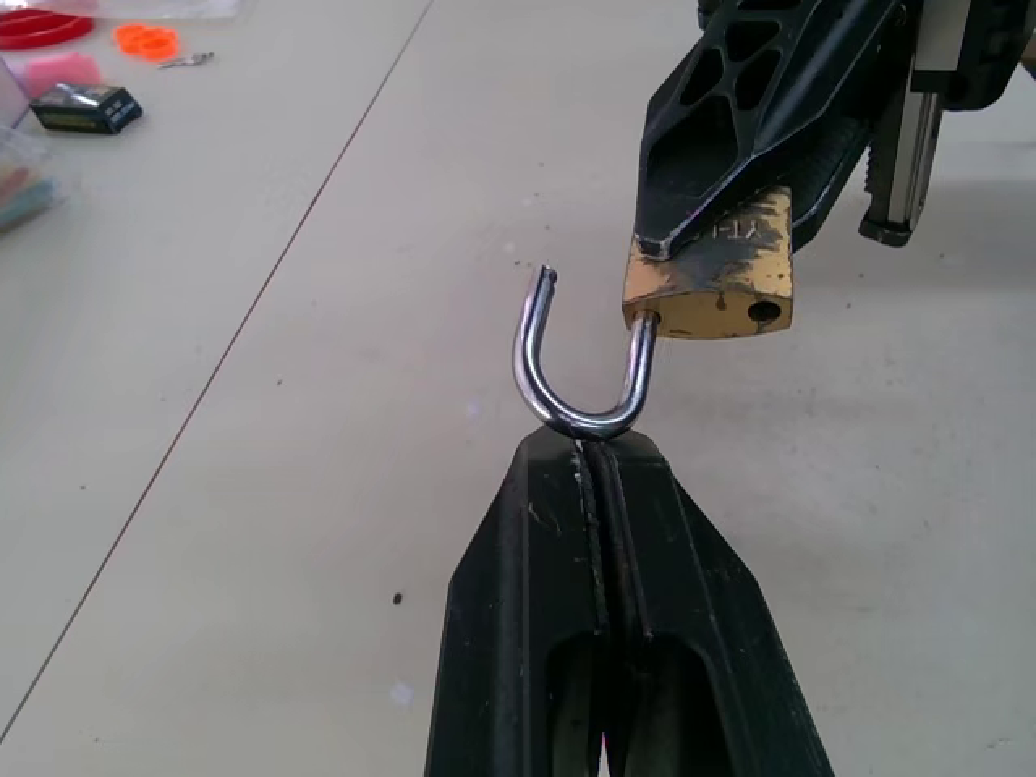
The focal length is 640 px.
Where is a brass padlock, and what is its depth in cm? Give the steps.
Position in the image: (713, 290)
Edges: (627, 266), (791, 261)
Apparent size = √((791 − 627)² + (266 − 261)²) = 164 px
Actual size ≈ 2.4 cm
Depth = focal length × actual size ÷ apparent size = 640 × 2.4 ÷ 164 = 9.4 cm
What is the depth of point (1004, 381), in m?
0.23
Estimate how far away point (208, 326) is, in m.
0.26
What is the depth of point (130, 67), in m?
0.42
